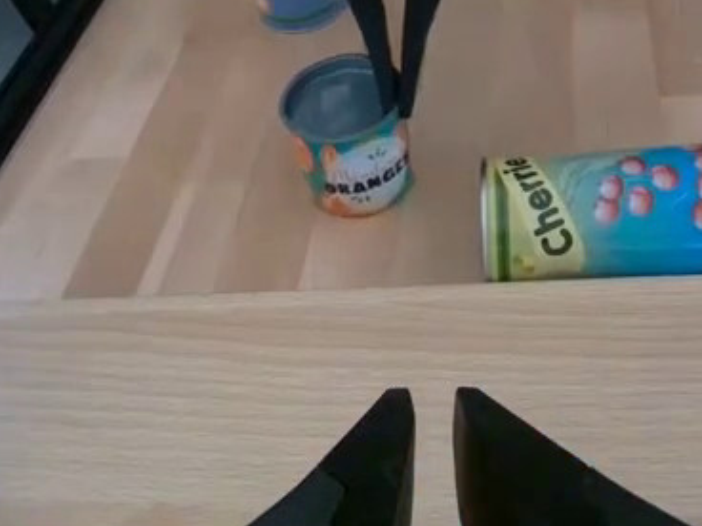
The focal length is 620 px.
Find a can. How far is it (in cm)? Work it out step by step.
Position in the image: (630, 212)
Edges: (610, 153), (616, 274)
Size in the image = sqrt((616 - 610)^2 + (274 - 153)^2) = 121 px
Physical size ≈ 5.0 cm
Depth = focal length * physical size / size in the image = 620 * 5.0 / 121 = 25.6 cm
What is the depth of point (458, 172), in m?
0.35
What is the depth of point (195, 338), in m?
0.26
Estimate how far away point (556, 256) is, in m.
0.24
